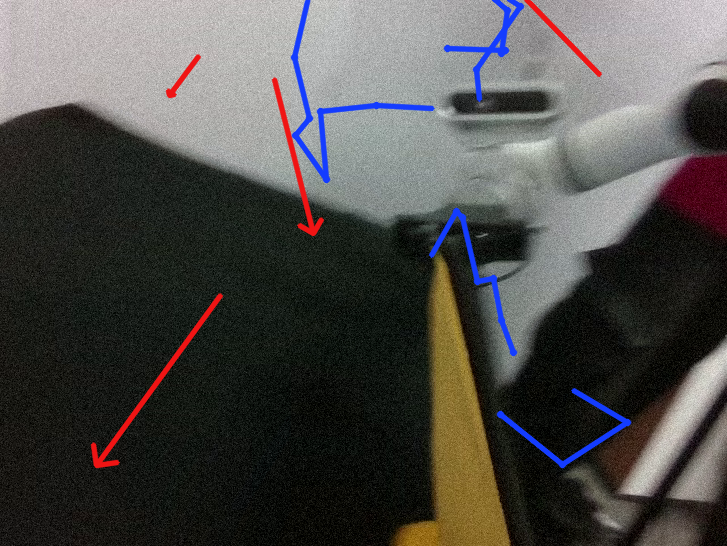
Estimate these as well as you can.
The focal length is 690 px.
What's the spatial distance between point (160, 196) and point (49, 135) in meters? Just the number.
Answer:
0.15
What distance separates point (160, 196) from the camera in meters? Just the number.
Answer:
0.77
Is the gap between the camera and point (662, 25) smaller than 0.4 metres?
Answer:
Nope.
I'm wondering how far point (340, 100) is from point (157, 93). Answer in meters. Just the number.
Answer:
0.23
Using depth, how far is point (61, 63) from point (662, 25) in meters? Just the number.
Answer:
0.72
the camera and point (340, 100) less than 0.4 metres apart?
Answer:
Nope.
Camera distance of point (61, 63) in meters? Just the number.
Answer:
0.80
